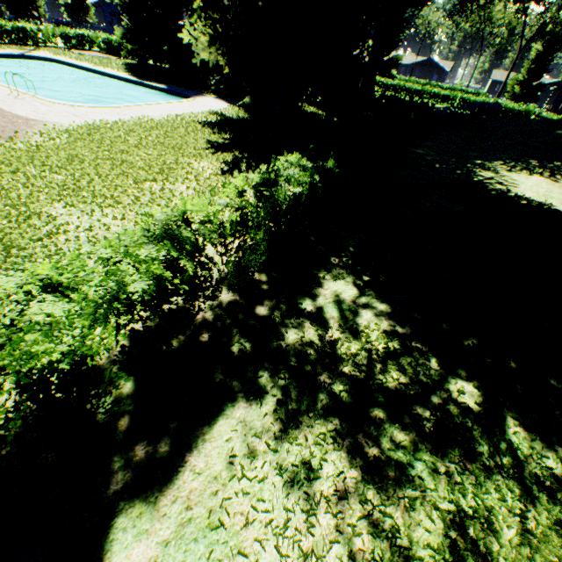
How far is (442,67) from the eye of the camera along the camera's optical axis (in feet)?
259

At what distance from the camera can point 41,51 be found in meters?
29.5

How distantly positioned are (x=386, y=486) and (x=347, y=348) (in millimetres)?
2013

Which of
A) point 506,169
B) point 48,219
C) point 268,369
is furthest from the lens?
point 506,169

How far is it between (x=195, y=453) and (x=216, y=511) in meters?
0.64

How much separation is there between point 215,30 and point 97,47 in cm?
3516

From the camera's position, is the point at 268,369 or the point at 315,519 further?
the point at 268,369

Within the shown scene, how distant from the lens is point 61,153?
9.71 meters

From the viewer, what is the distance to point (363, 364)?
15.0ft

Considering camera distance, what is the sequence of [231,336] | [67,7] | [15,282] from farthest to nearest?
[67,7] → [231,336] → [15,282]

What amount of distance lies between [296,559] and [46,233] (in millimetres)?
7392

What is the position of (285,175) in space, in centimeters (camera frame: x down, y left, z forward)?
(-229, -10, 609)

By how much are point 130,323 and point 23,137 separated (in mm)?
11377

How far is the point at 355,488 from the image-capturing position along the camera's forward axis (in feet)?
10.2

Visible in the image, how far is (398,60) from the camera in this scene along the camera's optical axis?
59062mm

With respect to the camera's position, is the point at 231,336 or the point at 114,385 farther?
the point at 231,336

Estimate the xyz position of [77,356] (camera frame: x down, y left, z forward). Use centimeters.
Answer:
(74, 201, 278)

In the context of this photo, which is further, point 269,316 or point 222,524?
point 269,316

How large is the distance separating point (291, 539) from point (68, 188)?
957 centimetres

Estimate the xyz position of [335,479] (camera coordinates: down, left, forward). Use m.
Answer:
(2.28, -0.62, 3.22)

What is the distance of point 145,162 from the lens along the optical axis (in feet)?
33.3

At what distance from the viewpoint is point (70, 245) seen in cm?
615

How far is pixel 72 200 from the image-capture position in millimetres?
7422
